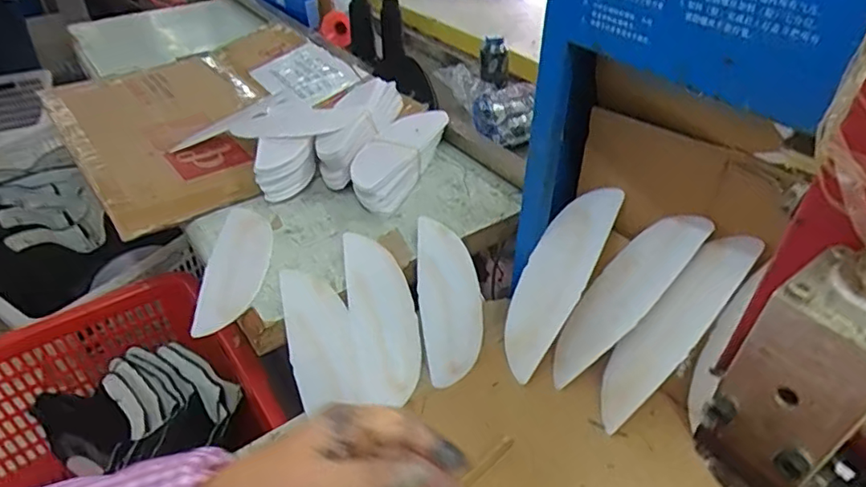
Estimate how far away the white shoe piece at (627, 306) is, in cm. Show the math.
Edges: (701, 216), (553, 385)
Physical size ≈ 22.8 cm
Size in pixels = √((701 - 553)² + (385 - 216)²) = 225 px
Focal length ≈ 560 px
Depth = focal length · physical size / size in pixels = 560 · 22.8 / 225 = 56.7 cm
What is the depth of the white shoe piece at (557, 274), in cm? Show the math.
Edges: (616, 187), (518, 383)
Physical size ≈ 23.3 cm
Size in pixels = √((616 - 518)² + (383 - 187)²) = 219 px
Depth = focal length · physical size / size in pixels = 560 · 23.3 / 219 = 59.6 cm
